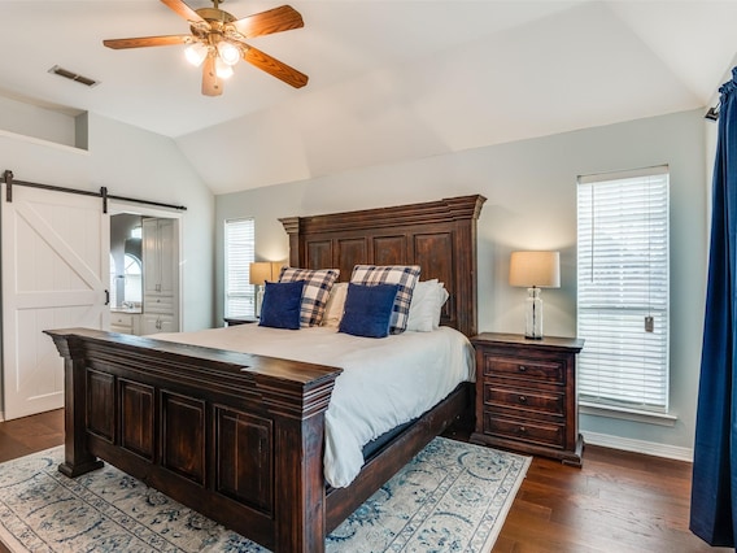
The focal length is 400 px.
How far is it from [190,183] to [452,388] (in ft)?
13.6

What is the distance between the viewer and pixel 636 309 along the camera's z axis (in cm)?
294

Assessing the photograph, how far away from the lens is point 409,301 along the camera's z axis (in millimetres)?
3218

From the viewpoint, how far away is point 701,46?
2253mm

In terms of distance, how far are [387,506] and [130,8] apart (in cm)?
336

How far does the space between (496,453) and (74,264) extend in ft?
13.9

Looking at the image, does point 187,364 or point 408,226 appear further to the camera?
point 408,226

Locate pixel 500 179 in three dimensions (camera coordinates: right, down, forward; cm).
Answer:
(112, -83, 347)

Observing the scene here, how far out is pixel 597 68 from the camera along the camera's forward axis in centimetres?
275

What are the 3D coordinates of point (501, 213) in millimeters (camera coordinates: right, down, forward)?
(1129, -535, 3447)

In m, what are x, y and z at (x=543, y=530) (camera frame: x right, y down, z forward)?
(0.86, 1.25, 2.00)

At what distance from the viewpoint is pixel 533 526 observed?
6.66ft

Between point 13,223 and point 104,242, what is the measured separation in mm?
763

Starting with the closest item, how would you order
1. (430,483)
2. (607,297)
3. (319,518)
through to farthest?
1. (319,518)
2. (430,483)
3. (607,297)

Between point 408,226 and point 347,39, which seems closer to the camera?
point 347,39

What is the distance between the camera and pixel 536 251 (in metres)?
3.12

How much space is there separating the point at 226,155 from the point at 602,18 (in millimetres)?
3867

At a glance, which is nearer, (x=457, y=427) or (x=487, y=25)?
(x=487, y=25)

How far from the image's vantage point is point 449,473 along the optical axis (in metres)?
2.55

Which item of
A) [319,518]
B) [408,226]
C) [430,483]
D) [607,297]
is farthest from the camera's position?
[408,226]

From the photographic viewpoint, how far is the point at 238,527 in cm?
172

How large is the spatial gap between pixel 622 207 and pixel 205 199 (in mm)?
4700

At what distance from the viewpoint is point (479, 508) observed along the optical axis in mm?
2163
